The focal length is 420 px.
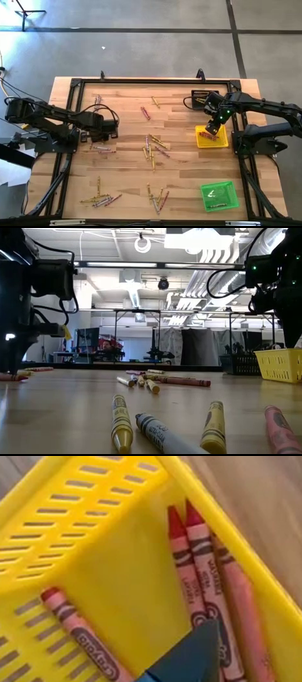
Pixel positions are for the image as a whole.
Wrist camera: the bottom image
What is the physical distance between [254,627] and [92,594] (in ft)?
0.244

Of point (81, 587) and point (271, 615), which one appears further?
point (81, 587)

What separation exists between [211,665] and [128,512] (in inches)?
4.37

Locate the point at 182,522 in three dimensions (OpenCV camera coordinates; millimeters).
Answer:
(13, -19, 172)

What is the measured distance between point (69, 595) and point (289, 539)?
10.1 centimetres

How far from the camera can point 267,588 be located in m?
0.113

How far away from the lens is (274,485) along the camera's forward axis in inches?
6.35

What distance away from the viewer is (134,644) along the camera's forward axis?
196 mm

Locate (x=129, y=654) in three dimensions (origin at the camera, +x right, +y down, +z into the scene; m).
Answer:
(-0.009, 0.039, 0.198)

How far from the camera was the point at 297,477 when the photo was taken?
6.19 inches

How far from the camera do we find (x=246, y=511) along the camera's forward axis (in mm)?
167

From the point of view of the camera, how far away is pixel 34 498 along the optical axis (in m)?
0.135

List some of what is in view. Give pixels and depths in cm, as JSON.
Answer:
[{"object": "yellow tray", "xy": [12, 563], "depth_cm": 16.8}]

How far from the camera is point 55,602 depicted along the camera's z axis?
0.198 meters

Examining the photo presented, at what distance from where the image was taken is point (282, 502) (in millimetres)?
162

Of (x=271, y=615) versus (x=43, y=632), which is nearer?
(x=271, y=615)

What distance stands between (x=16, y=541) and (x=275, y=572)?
0.097m
